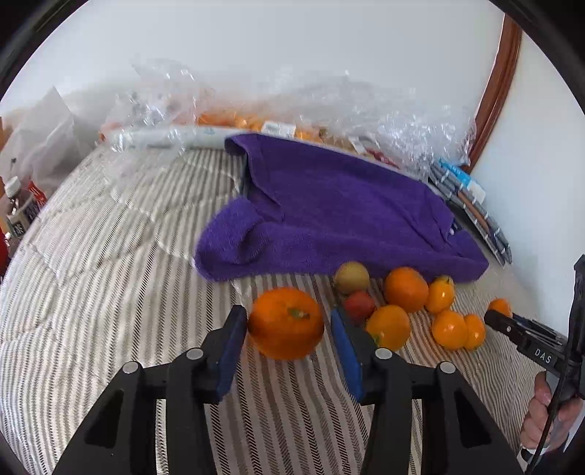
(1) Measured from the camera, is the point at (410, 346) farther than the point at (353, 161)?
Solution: No.
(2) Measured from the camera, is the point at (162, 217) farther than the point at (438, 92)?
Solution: No.
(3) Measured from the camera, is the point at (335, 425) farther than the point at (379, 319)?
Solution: No.
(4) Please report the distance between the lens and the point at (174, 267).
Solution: 0.148 m.
